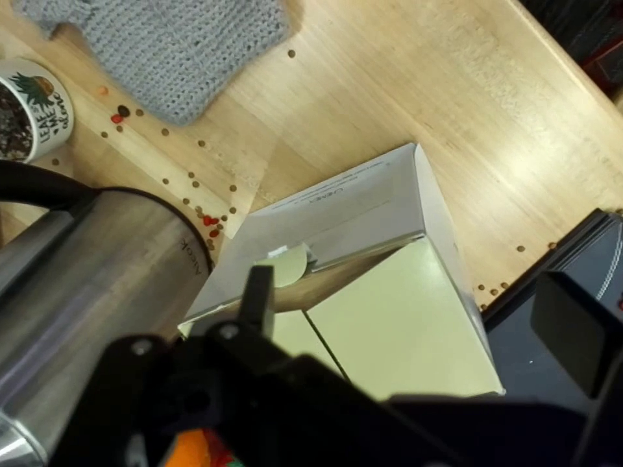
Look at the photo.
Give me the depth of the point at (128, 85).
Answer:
The point at (128, 85) sits about 35.3 cm away.
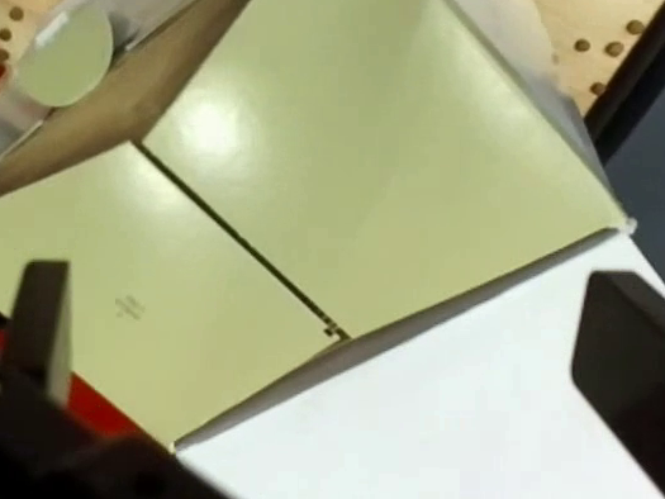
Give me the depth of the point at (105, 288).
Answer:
The point at (105, 288) sits about 25.7 cm away.
